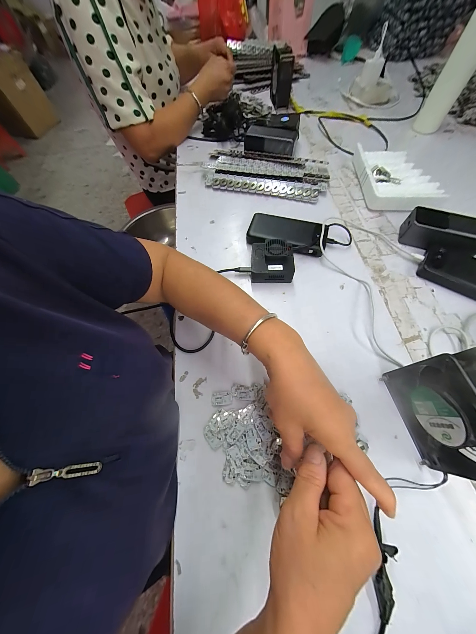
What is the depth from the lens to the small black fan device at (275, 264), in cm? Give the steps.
Edge pixels: (251, 261), (294, 261)
True size across the line of sight ≈ 8.1 cm
Size in the image = 294 − 251 = 43 px
Focal length ≈ 210 px
Distance = focal length × true size / size in the image = 210 × 8.1 / 43 = 39.6 cm
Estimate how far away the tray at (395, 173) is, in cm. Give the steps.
Edge pixels: (357, 177), (447, 194)
True size across the line of sight ≈ 21.4 cm
Size in the image = √((447 − 357)² + (194 − 177)²) = 92 px
Distance = focal length × true size / size in the image = 210 × 21.4 / 92 = 48.8 cm
